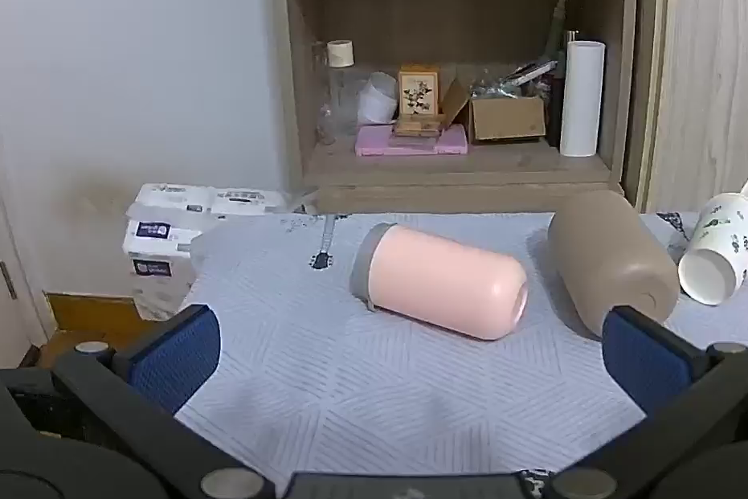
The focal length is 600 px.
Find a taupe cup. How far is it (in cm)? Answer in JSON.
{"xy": [614, 269], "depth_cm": 36.6}
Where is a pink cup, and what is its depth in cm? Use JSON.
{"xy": [438, 280], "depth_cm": 39.2}
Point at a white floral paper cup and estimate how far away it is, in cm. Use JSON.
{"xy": [727, 245], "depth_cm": 40.2}
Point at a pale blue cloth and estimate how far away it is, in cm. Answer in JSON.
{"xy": [397, 398], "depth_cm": 34.8}
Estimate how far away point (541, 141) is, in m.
0.950
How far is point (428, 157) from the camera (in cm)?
90.8
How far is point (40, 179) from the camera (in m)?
1.245
